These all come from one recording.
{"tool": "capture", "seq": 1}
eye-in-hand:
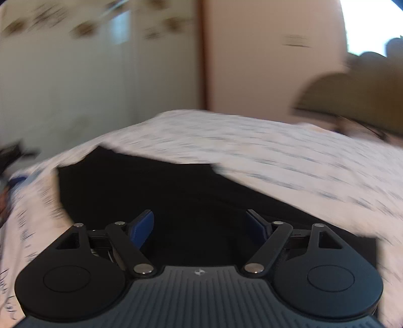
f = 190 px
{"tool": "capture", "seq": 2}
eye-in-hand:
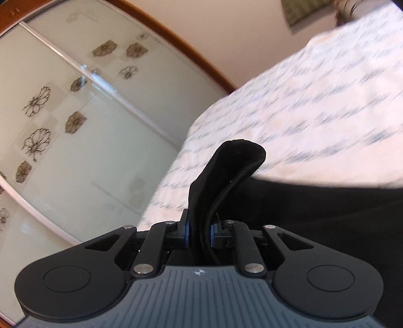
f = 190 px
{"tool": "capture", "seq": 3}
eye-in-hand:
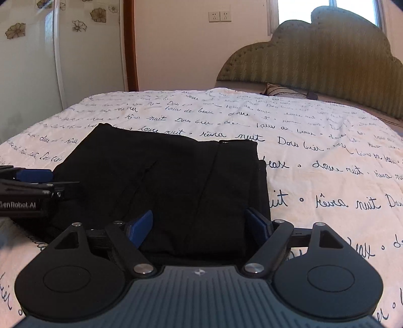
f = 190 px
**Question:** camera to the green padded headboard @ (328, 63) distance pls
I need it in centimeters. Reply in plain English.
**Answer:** 99.5 cm or so.

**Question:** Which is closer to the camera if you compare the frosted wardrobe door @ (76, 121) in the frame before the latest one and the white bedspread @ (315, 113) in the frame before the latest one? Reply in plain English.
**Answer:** That would be the white bedspread.

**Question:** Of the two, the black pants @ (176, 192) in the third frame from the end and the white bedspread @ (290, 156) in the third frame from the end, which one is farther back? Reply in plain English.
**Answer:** The white bedspread is farther.

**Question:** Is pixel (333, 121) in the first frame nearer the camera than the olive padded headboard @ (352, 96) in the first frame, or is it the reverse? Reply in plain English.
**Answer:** It's the olive padded headboard @ (352, 96) in the first frame.

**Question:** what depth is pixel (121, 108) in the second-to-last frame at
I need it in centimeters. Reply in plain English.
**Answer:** Close to 93.2 cm.

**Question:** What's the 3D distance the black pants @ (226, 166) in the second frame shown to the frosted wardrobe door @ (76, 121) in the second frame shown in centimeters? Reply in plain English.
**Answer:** Best guess: 94.2 cm.

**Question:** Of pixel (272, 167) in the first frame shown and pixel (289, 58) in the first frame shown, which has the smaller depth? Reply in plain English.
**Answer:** Looks like pixel (272, 167) in the first frame shown.

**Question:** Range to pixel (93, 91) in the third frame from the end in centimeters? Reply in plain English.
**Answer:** It's about 74.2 cm away.

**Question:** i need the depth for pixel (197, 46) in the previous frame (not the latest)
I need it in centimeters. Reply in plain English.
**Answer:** It's roughly 127.7 cm from the lens.

